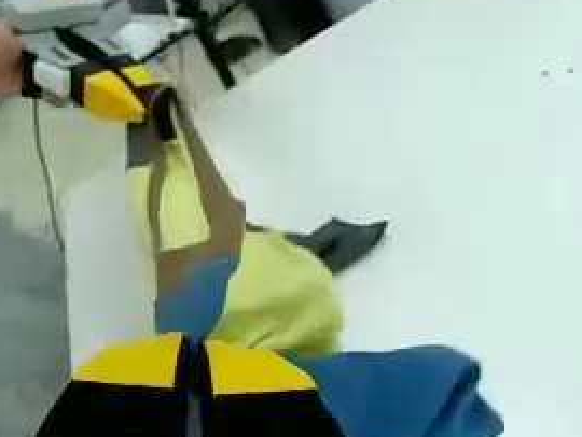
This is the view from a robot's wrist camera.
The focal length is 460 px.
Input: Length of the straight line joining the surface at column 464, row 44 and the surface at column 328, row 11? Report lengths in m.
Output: 2.222
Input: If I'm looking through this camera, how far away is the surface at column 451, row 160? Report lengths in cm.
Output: 43.0
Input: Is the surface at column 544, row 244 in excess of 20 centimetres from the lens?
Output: Yes
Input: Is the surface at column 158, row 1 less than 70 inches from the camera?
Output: Yes
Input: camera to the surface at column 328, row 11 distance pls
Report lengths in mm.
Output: 2564
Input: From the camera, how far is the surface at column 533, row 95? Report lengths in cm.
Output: 44.2
